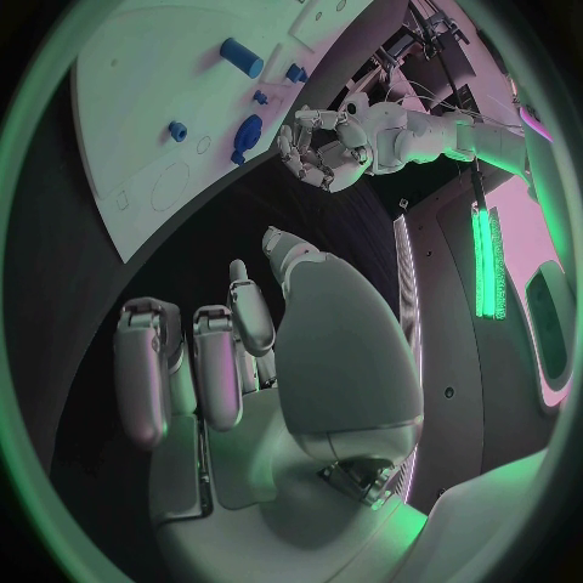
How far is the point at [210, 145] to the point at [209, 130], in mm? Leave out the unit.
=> 31
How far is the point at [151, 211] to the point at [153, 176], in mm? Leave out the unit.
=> 56
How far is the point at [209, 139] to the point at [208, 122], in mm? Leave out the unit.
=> 35
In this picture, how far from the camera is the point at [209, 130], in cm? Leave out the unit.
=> 19.0
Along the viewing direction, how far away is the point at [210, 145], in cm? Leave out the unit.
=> 21.9
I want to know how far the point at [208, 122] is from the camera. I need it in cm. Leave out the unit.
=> 17.3
